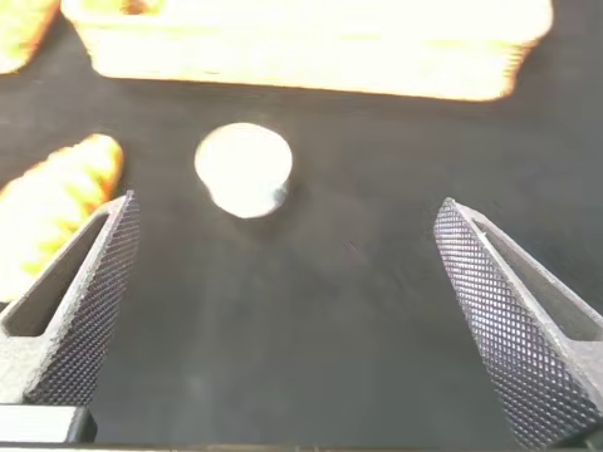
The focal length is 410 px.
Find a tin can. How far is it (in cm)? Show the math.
Location: (244, 167)
Edges: (196, 170), (290, 170)
Apparent size = 290 - 196 = 94 px
Real size ≈ 7.0 cm
Distance = focal length · real size / apparent size = 410 · 7.0 / 94 = 30.5 cm
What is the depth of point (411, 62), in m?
0.34
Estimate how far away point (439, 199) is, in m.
0.31
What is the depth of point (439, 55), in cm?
32.5
